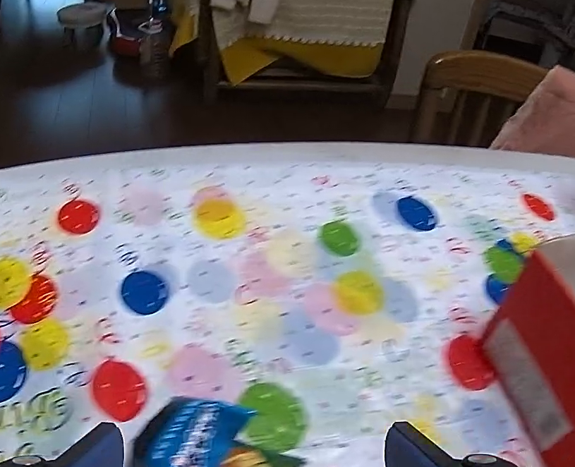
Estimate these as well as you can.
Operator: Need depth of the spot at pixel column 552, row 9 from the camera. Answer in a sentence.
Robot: It's about 3161 millimeters away.
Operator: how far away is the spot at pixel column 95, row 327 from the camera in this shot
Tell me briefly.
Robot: About 368 millimeters.
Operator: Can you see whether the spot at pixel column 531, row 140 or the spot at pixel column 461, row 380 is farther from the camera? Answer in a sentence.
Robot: The spot at pixel column 531, row 140 sits farther back.
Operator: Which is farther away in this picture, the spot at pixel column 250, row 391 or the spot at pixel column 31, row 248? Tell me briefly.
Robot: The spot at pixel column 31, row 248, I'd say.
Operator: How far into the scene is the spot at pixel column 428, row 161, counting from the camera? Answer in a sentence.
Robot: That's 615 millimeters.
